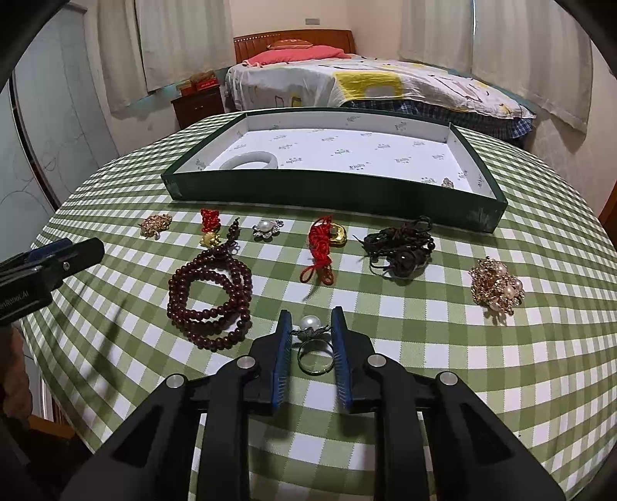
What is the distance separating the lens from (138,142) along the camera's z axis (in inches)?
70.43

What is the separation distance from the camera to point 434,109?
0.59 m

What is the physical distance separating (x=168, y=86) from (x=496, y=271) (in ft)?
8.81

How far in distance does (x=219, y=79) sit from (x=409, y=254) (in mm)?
2552

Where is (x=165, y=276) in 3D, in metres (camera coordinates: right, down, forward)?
(-0.113, 0.014, 0.158)

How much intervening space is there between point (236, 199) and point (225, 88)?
245.2 cm

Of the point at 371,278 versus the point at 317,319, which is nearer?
the point at 317,319

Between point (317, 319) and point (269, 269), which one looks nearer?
point (317, 319)

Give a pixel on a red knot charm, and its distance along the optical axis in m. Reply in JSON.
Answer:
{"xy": [322, 251], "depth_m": 0.150}

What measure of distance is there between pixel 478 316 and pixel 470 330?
0.01 metres

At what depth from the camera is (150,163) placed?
33.4 cm

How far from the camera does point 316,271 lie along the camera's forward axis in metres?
0.15

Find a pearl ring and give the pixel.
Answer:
(313,346)

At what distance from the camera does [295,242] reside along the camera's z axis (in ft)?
0.56

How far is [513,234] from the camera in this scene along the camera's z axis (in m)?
0.16

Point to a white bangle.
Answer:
[250, 158]

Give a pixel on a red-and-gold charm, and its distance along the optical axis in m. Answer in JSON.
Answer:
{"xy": [210, 229], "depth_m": 0.180}

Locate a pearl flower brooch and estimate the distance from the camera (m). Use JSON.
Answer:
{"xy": [266, 227], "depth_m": 0.174}

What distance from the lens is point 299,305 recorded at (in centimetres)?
13.7

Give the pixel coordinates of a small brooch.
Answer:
[447,183]

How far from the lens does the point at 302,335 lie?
12.1 centimetres

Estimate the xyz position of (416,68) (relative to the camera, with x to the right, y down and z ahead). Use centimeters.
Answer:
(61.3, -110.4, 94.3)

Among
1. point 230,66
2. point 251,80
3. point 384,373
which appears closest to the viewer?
point 384,373
